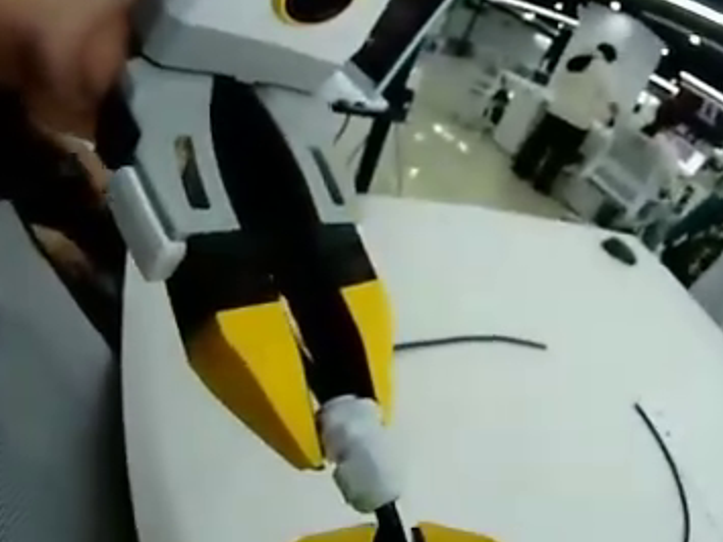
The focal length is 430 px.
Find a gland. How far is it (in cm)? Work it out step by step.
Pixel: (357, 449)
Opposite edges: (335, 397), (384, 505)
Apparent size = √((384 − 335)² + (505 − 397)²) = 119 px
True size ≈ 3.3 cm
Depth = focal length × true size ÷ apparent size = 430 × 3.3 ÷ 119 = 11.9 cm
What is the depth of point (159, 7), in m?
0.079
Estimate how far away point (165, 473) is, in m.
0.263
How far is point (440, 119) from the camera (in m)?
4.210
